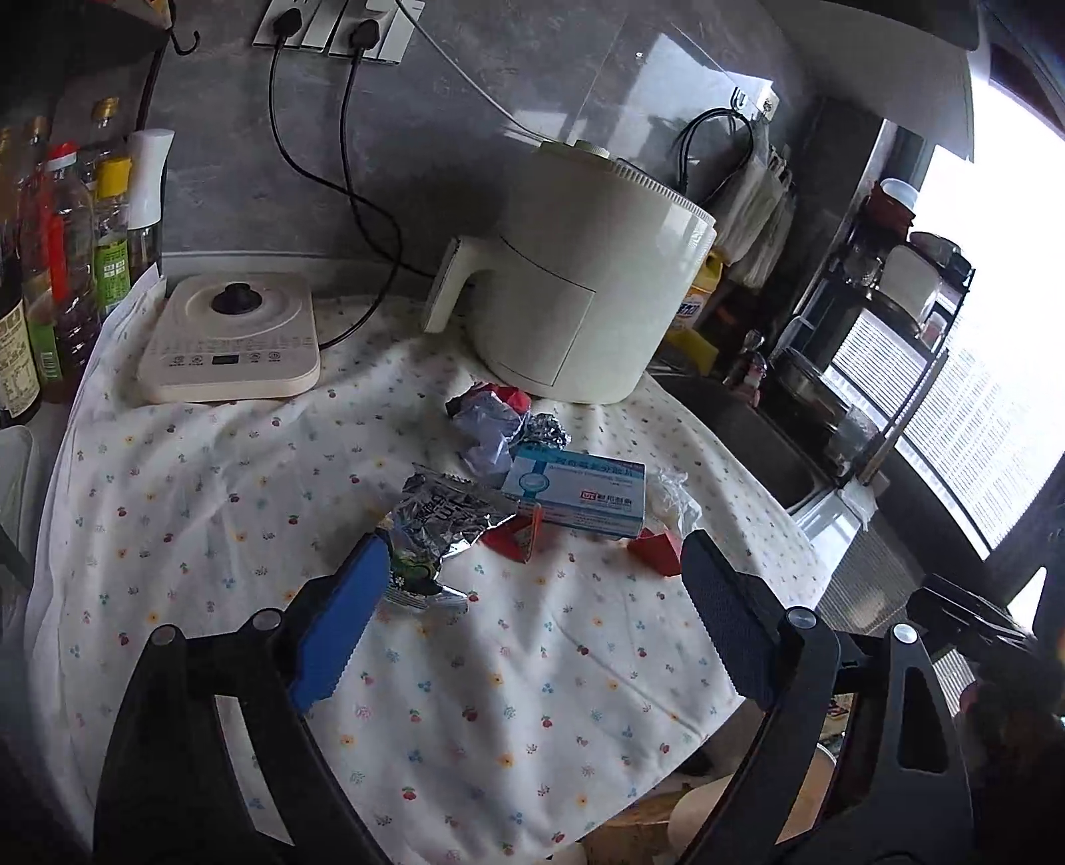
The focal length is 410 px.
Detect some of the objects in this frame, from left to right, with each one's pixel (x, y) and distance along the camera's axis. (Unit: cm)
- crumpled silver foil wrapper: [438, 516], 23.8 cm
- crumpled clear plastic bag: [487, 420], 31.0 cm
- red paper scrap: [514, 539], 27.5 cm
- crumpled silver foil wrapper: [543, 429], 33.1 cm
- blue and white box: [576, 490], 28.8 cm
- white air fryer: [590, 260], 34.3 cm
- red paper scrap: [661, 551], 29.2 cm
- crumpled clear plastic bag: [668, 501], 34.1 cm
- yellow detergent bottle: [707, 279], 69.3 cm
- metal sink: [786, 474], 66.2 cm

